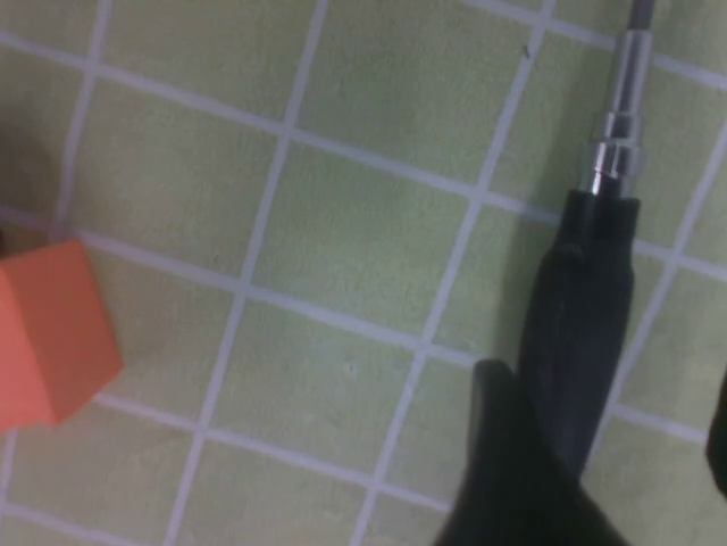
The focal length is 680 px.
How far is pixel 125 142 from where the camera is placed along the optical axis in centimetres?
16.8

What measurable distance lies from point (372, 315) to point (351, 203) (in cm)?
2.9

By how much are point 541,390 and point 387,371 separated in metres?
0.038

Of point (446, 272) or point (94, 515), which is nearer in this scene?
point (446, 272)

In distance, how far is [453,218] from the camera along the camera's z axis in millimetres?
167

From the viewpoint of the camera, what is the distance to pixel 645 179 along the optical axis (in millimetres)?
162

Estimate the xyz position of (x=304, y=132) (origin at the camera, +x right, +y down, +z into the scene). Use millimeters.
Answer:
(-12, -36, 165)

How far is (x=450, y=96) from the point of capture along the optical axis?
0.527 ft

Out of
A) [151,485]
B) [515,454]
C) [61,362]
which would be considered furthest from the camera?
[151,485]

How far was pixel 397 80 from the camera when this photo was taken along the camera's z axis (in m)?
0.161

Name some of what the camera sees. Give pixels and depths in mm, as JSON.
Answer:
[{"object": "screwdriver", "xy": [585, 330], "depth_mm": 155}]

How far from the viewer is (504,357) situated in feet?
0.570

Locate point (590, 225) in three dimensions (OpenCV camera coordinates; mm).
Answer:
(52, -12, 152)

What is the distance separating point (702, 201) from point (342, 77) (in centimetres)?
8.9

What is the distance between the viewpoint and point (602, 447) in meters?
0.177

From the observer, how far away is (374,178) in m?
0.166

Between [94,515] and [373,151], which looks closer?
[373,151]
